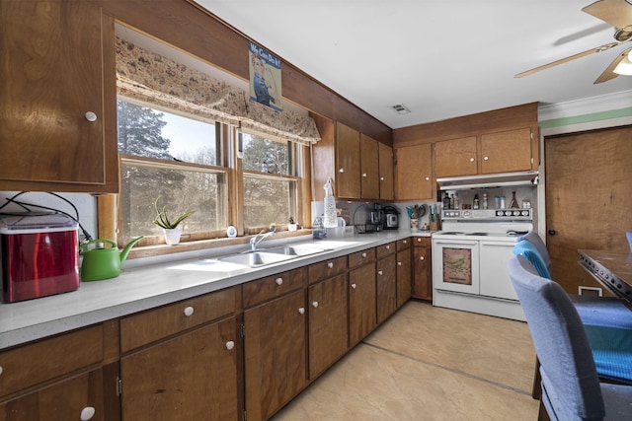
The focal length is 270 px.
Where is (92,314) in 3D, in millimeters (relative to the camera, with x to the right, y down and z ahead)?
(-711, 330, 865)

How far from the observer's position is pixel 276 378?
1.55 meters

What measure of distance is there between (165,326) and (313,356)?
1.09 metres

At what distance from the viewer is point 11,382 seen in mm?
730

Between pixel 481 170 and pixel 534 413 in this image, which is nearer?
pixel 534 413

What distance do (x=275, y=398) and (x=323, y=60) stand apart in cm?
236

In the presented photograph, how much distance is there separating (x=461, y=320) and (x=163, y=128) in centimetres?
331

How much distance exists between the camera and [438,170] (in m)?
3.62

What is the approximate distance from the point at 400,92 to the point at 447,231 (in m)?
1.96

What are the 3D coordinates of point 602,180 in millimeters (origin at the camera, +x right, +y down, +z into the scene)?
(3231, -334, 3064)

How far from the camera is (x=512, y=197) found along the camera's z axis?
3455 mm

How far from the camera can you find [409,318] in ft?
9.90

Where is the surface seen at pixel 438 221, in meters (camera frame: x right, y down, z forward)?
(1.75, 0.15, 3.87)

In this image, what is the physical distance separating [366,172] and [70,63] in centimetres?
276

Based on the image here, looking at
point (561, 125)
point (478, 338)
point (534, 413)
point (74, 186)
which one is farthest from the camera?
point (561, 125)

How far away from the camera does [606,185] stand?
3.04 m

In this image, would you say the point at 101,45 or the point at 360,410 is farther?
the point at 360,410

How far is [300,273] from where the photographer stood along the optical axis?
5.67 feet

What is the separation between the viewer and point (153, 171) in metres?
1.76

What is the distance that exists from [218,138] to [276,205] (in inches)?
32.2

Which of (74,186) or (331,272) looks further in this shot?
(331,272)

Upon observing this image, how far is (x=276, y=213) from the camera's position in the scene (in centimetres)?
266

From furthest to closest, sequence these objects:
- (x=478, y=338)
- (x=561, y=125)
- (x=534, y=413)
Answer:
(x=561, y=125)
(x=478, y=338)
(x=534, y=413)
